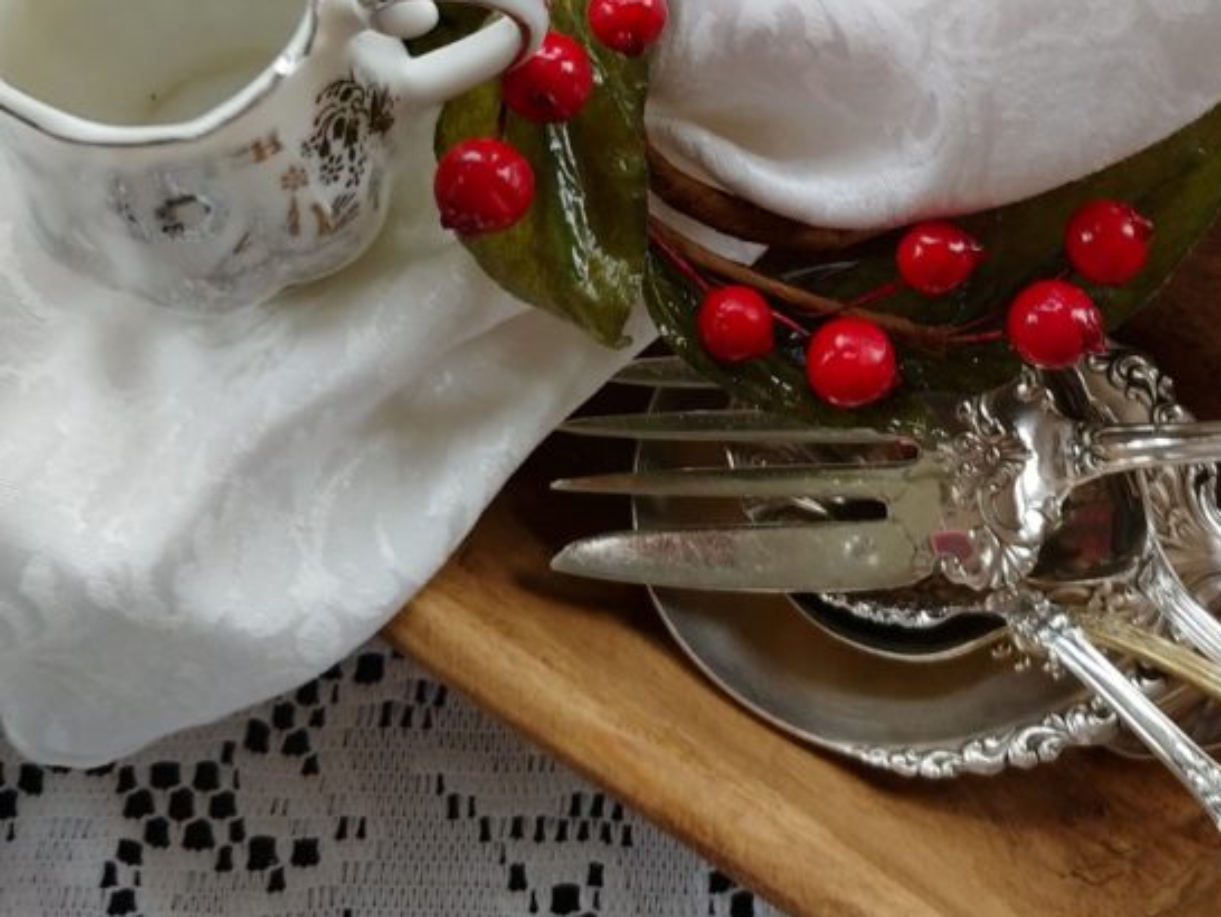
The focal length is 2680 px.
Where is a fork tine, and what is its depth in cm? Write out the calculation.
Position in the image: (756, 481)
Opposite edges: (555, 486), (909, 481)
Apparent size = √((909 - 555)² + (486 - 481)²) = 354 px
True size ≈ 5.9 cm
Depth = focal length · true size / apparent size = 2680 · 5.9 / 354 = 44.7 cm
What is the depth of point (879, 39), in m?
0.407
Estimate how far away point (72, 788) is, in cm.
46.7
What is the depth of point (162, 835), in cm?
46.4
